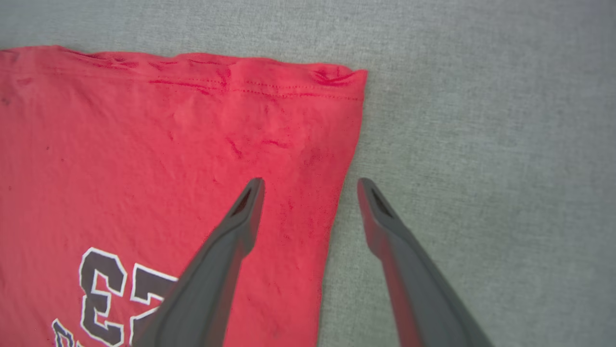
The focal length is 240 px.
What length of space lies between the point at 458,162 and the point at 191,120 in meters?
0.18

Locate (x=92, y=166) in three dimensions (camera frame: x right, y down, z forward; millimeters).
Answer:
(-172, -4, 183)

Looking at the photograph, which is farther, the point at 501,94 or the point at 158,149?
the point at 158,149

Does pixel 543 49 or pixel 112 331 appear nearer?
pixel 543 49

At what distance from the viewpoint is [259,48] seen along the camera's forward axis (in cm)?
16.6

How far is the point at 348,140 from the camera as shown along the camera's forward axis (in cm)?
15.4

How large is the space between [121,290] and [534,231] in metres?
0.30

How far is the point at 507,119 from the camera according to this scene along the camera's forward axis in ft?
0.47

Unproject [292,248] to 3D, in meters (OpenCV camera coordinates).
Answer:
(-0.010, 0.053, 0.162)

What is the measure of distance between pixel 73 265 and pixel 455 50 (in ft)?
1.11

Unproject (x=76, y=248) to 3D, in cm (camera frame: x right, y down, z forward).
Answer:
(-19.1, 6.4, 18.7)

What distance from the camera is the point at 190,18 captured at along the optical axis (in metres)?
0.17

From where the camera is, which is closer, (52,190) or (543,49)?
(543,49)

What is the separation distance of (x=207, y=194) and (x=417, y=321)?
153mm

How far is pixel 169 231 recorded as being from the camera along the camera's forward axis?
6.93 inches

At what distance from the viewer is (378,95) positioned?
0.15 meters

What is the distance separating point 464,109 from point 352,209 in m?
0.10

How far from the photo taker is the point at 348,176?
0.514 feet

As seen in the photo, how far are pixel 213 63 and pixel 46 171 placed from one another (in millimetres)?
175

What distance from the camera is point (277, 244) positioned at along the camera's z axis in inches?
6.41

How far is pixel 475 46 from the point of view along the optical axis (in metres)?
0.15
